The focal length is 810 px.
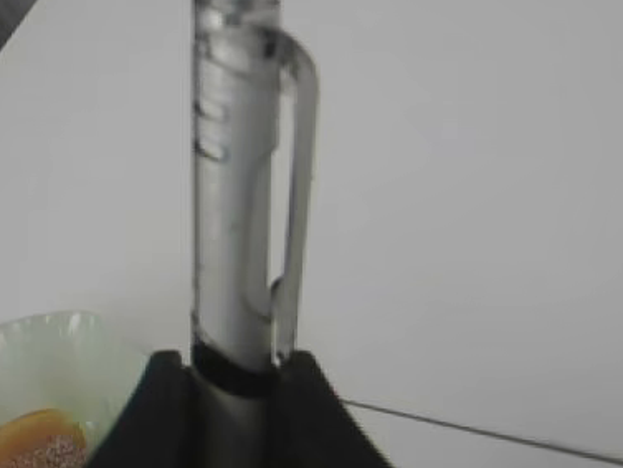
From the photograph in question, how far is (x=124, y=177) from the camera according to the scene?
1.871ft

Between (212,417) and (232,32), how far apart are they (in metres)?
0.051

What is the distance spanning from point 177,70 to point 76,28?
179 millimetres

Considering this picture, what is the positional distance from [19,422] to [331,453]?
13.43 inches

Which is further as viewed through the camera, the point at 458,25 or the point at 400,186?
the point at 458,25

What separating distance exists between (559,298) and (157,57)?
402 mm

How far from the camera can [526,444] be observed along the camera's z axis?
0.344 meters

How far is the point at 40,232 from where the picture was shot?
57.3cm

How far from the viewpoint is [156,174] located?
1.829 ft

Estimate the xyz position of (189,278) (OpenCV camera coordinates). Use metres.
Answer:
(-0.073, 0.027, 0.481)

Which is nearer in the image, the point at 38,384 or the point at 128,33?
the point at 38,384

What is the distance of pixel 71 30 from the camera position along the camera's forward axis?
2.458ft

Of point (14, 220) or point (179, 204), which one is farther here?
point (14, 220)

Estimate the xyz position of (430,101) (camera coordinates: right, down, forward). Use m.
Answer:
(0.070, -0.079, 0.490)

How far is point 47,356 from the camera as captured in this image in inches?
16.98

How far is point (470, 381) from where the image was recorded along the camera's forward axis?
370 millimetres

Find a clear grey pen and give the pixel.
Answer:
[245,220]

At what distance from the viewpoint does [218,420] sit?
11.0cm
